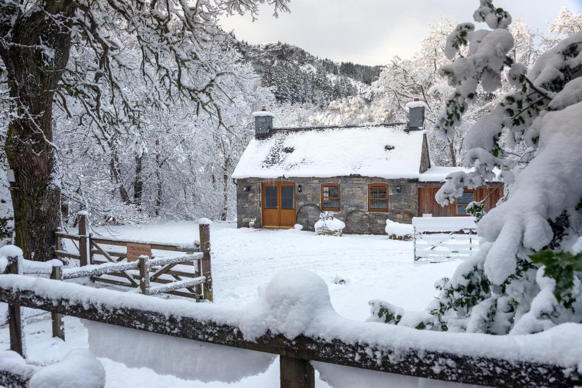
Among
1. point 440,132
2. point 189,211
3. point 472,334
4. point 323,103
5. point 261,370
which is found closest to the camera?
point 472,334

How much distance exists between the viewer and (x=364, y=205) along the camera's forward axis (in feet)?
54.2

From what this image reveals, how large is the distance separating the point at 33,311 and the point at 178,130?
15242 millimetres

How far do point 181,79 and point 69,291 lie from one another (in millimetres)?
6544

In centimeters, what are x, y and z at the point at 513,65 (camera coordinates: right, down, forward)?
(132, -77, 222)

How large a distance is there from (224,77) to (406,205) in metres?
9.74

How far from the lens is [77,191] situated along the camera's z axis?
819 centimetres

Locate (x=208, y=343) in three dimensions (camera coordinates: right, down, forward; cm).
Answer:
(-36, 65, 163)

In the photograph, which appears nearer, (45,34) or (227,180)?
(45,34)

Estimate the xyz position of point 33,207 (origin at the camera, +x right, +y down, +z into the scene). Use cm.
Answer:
(-465, 25, 673)

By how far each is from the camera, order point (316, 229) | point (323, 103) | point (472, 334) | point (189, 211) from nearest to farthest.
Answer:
1. point (472, 334)
2. point (316, 229)
3. point (189, 211)
4. point (323, 103)

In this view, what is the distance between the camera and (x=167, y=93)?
8.05 meters

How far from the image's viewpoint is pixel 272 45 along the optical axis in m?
11.0

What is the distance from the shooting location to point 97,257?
38.8ft

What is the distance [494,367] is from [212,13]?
26.9 feet

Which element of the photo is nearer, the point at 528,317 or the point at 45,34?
the point at 528,317

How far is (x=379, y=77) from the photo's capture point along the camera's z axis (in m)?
27.1

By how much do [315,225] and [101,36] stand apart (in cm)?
1125

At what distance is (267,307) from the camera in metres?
1.48

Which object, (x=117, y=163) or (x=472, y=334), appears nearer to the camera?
(x=472, y=334)

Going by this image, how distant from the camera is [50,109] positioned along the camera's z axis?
6914 mm

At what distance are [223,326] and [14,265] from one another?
11.6ft

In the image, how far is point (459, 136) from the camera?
25719 mm
